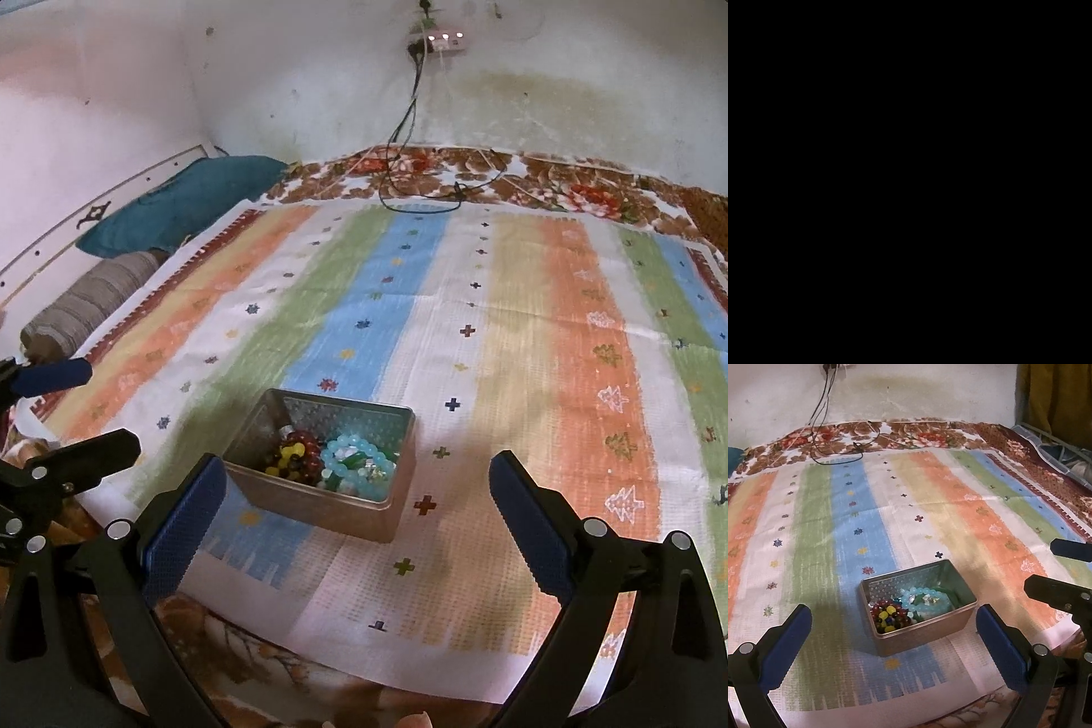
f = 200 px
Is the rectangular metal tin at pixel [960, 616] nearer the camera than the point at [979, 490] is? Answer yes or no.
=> Yes.
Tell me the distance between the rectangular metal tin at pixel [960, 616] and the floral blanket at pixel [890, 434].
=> The distance is about 91.4cm.
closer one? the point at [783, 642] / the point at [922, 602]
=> It's the point at [783, 642].
